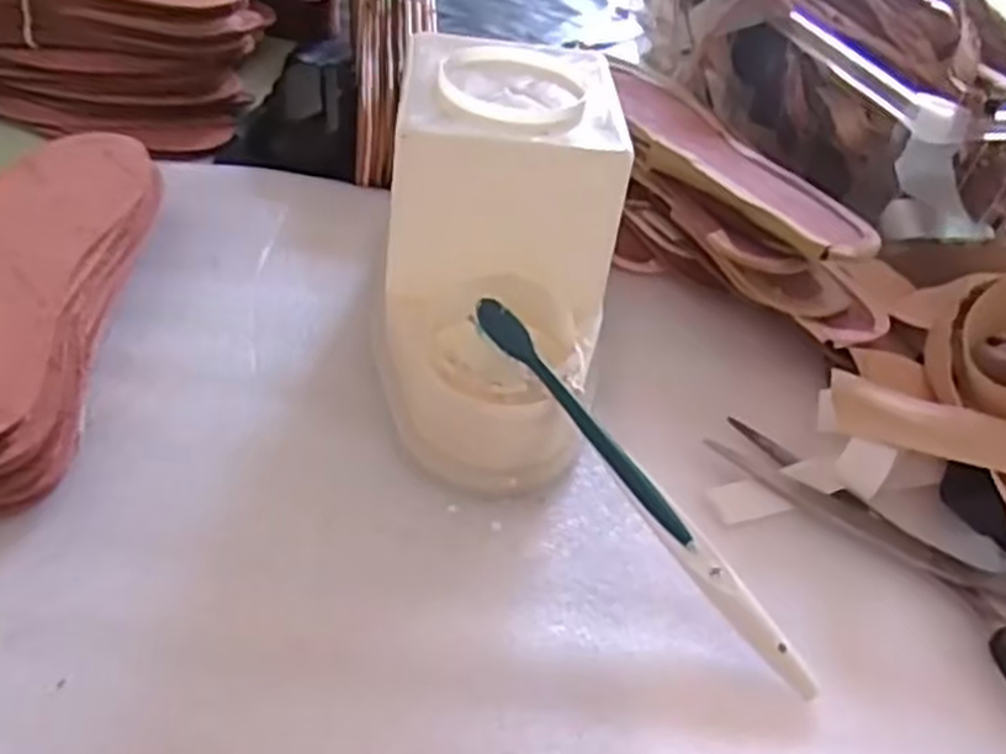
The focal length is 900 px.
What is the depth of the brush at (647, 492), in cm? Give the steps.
Edges: (478, 300), (814, 694)
Actual span across the view ≈ 19.4 cm
Span in pixels = √((814 − 478)² + (694 − 300)²) = 518 px
Distance from the camera = focal length × actual span / span in pixels = 900 × 19.4 / 518 = 33.7 cm
